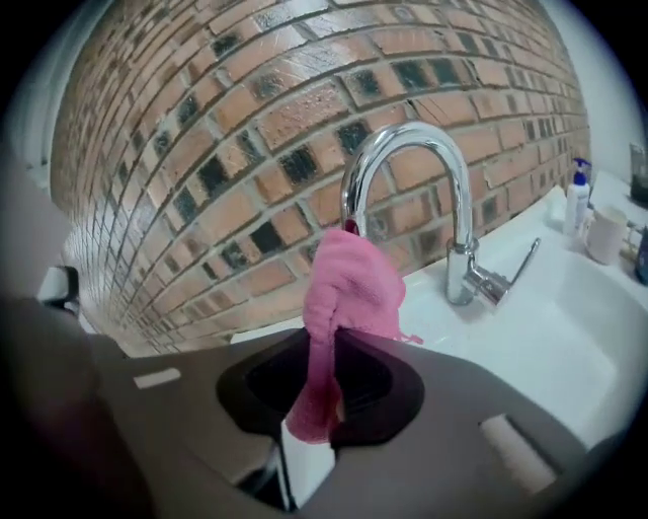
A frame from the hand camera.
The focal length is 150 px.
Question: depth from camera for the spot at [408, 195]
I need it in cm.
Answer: 19.0 cm

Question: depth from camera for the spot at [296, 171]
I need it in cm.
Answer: 17.8 cm

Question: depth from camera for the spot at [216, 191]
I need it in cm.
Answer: 18.4 cm

